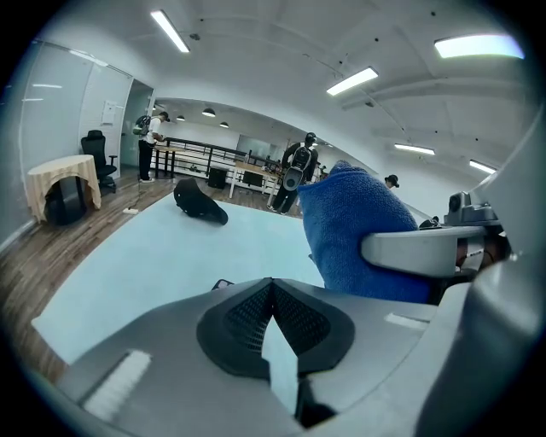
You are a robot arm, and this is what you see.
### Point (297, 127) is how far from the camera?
Approximately 310 cm.

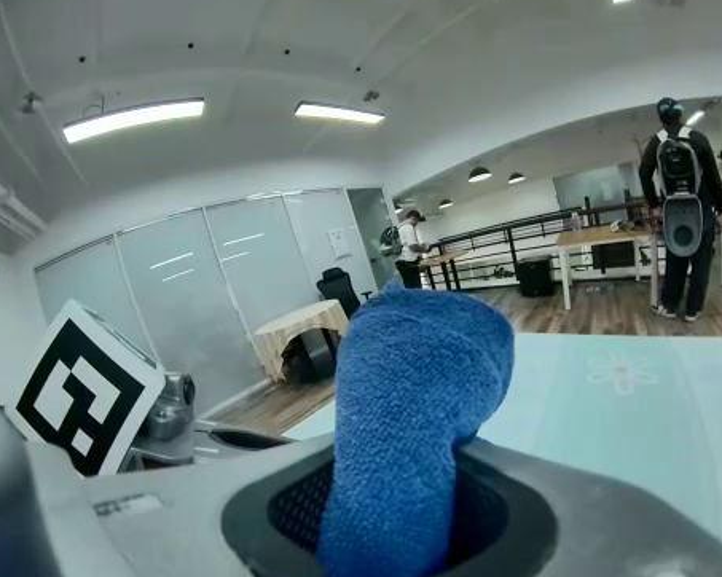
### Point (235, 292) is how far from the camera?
Approximately 282 cm.

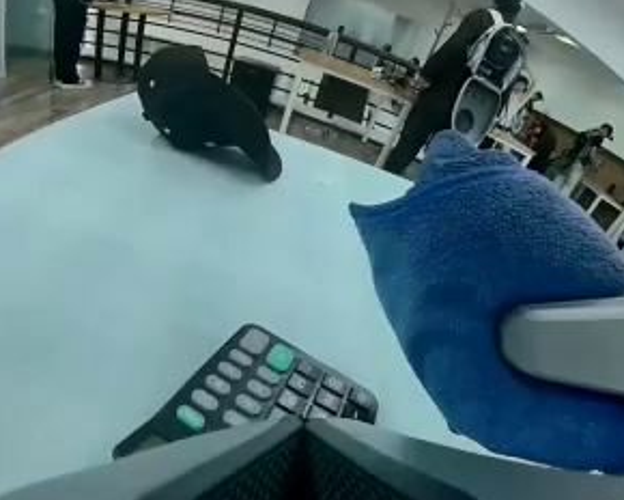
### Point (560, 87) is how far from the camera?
Approximately 391 cm.

